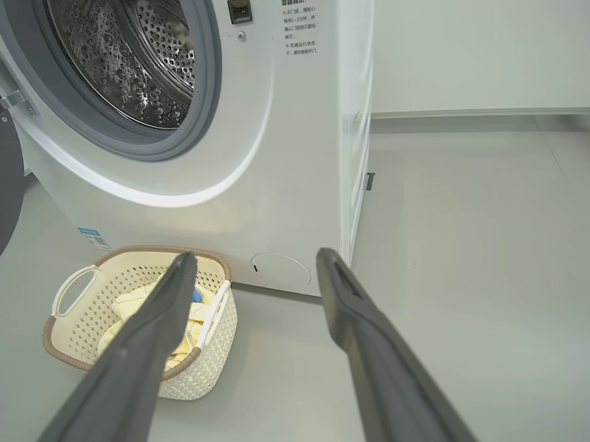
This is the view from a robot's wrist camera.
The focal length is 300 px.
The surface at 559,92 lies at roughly 79.6 cm from the camera.
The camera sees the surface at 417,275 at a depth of 58.2 cm.
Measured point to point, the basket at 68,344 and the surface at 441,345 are 57.3 cm apart.
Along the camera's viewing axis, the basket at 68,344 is 43.4 cm out.
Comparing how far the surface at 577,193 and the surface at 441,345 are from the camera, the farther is the surface at 577,193.
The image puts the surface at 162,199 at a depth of 48.0 cm.
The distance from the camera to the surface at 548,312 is 50.6 cm.
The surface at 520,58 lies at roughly 75.9 cm from the camera.
